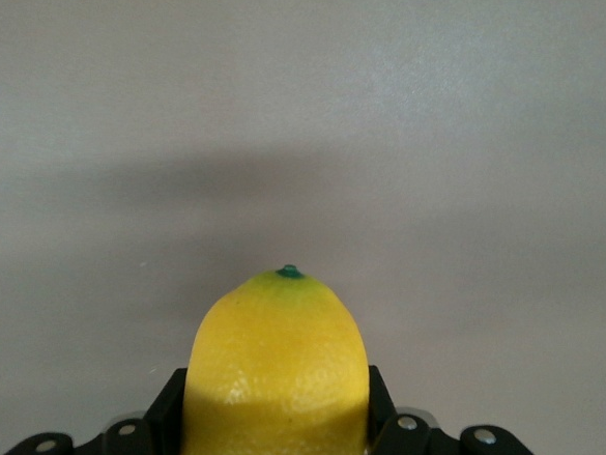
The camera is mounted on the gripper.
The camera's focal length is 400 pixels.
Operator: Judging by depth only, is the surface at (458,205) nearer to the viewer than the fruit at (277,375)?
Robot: no
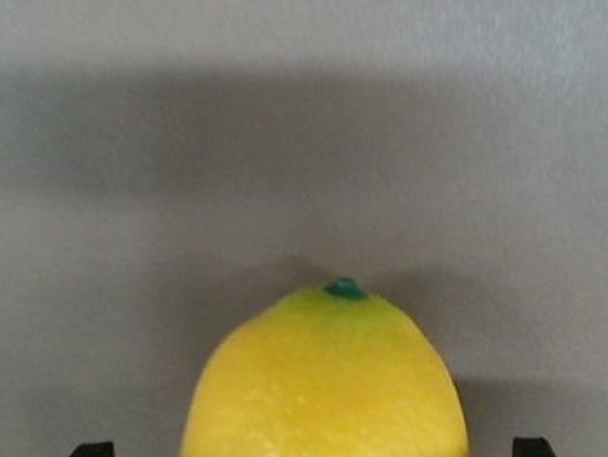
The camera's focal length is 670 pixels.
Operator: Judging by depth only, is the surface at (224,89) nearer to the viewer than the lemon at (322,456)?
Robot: no
